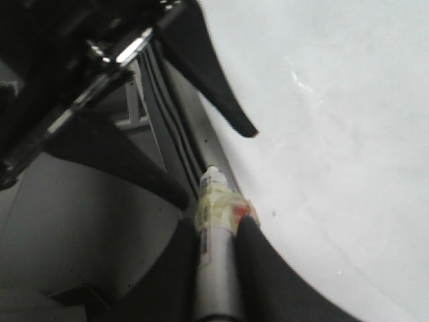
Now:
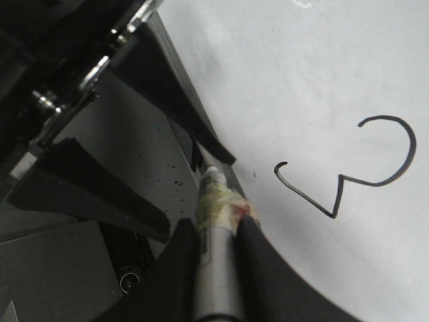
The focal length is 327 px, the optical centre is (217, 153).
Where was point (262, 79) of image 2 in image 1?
[283, 116]
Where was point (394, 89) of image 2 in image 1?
[421, 118]
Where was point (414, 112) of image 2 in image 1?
out of view
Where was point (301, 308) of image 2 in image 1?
on the gripper
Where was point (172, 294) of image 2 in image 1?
on the gripper
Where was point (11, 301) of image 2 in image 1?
out of view
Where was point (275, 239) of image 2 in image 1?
hidden
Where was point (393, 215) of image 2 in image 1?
out of view
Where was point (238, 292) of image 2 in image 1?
on the gripper
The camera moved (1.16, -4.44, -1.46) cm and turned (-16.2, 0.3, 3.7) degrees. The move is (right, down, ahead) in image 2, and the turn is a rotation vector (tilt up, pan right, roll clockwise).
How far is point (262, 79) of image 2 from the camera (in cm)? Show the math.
In image 1: (283, 116)
Lens distortion: small
With the camera's turn undone = (283, 116) rotated by (16.2, -0.3, -3.7) degrees = (280, 12)
Shift in y = 12 - 79 = -67 px
Pixels from centre = 12 - 153 = -141 px
Depth = (focal length · move down - pixels from centre · move ahead) / shift = (327 · (-4.44) - (-141) · (-1.46)) / (-67) = (-1451.88 - 205.86) / (-67) = -1657.74 / (-67) = 24.7 cm
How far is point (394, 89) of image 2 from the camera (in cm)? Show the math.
In image 1: (421, 118)
Lens distortion: small
With the camera's turn undone = (421, 118) rotated by (16.2, -0.3, -3.7) degrees = (429, 5)
Shift in y = 5 - 89 = -84 px
Pixels from centre = 5 - 153 = -148 px
Depth = (focal length · move down - pixels from centre · move ahead) / shift = (327 · (-4.44) - (-148) · (-1.46)) / (-84) = (-1451.88 - 216.08) / (-84) = -1667.96 / (-84) = 19.9 cm
